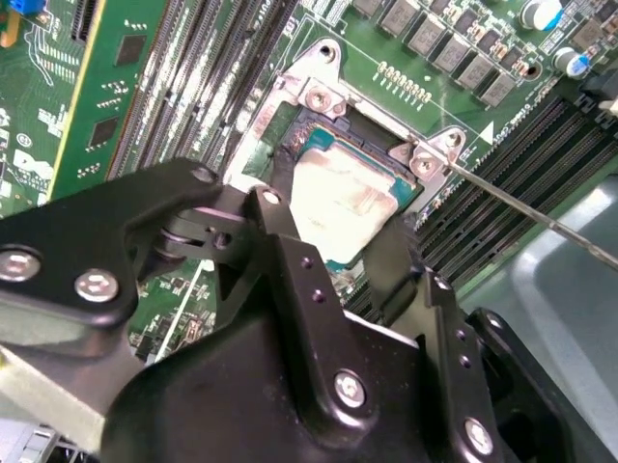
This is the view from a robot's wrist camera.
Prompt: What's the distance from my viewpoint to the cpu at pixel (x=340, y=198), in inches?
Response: 5.8 inches.

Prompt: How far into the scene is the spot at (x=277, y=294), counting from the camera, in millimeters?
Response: 79 millimeters.

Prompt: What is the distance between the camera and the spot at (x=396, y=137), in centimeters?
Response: 14.1 centimeters.

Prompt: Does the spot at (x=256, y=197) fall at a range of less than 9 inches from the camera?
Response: Yep.

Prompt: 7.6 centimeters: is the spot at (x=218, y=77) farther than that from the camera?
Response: Yep.

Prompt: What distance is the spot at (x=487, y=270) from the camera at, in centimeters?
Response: 17.5 centimeters.

